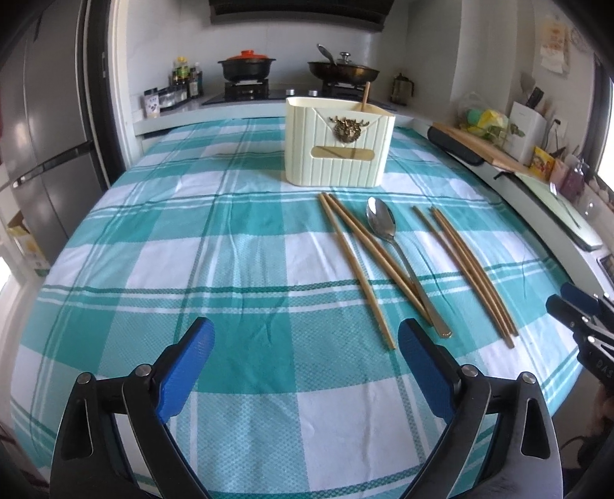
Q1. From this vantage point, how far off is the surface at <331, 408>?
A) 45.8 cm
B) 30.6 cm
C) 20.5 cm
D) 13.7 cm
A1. D)

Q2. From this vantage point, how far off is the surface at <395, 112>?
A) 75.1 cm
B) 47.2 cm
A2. A)

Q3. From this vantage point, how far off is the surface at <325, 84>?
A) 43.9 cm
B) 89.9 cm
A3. B)

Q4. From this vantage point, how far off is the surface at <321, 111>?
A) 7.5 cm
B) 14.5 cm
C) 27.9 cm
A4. C)

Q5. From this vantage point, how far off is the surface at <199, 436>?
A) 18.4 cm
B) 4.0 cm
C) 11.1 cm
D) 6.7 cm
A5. C)

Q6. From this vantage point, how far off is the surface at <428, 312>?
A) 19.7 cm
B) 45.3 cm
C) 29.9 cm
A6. A)

